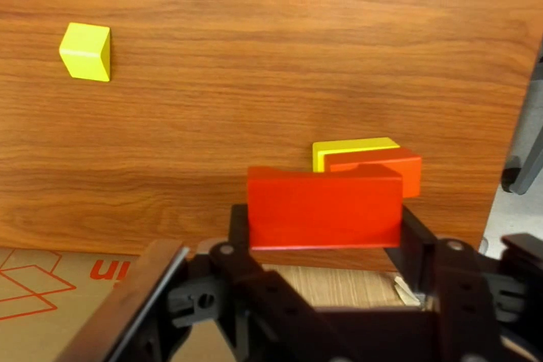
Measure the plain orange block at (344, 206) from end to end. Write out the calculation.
Physical size: about 6.0 cm
Endpoints: (248, 208), (401, 205)
Size in pixels = sqrt((401 - 248)^2 + (208 - 205)^2) = 153 px
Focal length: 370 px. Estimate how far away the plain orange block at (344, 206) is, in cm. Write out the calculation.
Depth = focal length * physical size / size in pixels = 370 * 6.0 / 153 = 14.5 cm
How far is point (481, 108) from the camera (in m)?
0.301
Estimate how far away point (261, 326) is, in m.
0.087
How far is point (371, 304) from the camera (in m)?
0.341
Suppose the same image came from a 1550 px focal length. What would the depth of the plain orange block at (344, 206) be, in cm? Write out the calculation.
Depth = focal length * physical size / size in pixels = 1550 * 6.0 / 153 = 60.8 cm
